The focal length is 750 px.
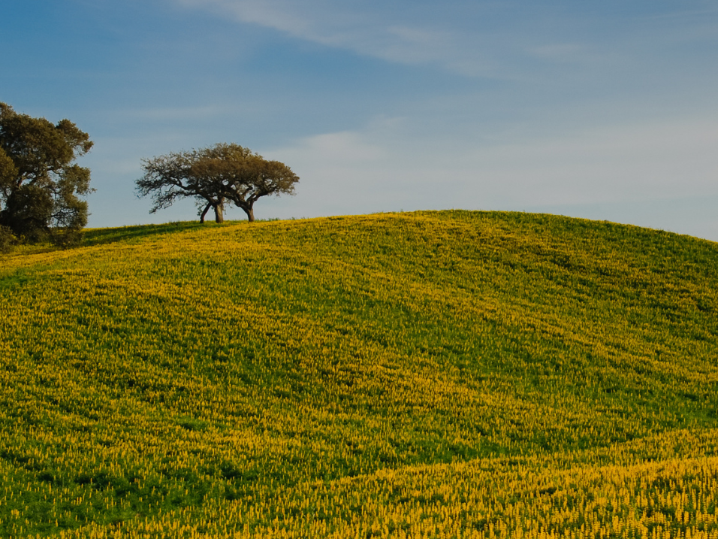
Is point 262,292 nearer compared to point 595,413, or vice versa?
point 595,413

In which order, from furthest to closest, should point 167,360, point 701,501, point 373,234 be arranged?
point 373,234 → point 167,360 → point 701,501

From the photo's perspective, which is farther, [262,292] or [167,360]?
[262,292]

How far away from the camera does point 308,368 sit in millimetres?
27812

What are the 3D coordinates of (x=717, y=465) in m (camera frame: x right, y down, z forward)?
(6.85, 3.75, 14.13)

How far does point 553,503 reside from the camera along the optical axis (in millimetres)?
12908

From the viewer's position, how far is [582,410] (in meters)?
25.6

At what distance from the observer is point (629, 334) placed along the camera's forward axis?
36.5m

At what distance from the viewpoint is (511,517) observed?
12.1m

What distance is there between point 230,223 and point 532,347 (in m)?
46.7

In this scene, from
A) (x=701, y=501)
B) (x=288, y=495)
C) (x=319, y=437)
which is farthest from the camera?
(x=319, y=437)

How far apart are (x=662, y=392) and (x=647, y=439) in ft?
24.1

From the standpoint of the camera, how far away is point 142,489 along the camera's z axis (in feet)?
57.8

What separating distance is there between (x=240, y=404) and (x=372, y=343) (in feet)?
28.5

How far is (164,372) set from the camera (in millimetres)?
26572

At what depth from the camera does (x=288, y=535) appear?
13.0 metres

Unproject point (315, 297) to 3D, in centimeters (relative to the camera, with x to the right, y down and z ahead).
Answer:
(-222, 145, 3802)

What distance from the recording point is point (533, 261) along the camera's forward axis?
1957 inches

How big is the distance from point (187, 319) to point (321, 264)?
1369 centimetres

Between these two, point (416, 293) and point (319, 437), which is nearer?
point (319, 437)

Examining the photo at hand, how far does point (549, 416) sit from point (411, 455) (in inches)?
246

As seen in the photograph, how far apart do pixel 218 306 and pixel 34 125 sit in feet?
51.7

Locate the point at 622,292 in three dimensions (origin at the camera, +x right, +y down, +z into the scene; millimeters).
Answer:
(15563, 1379, 44303)
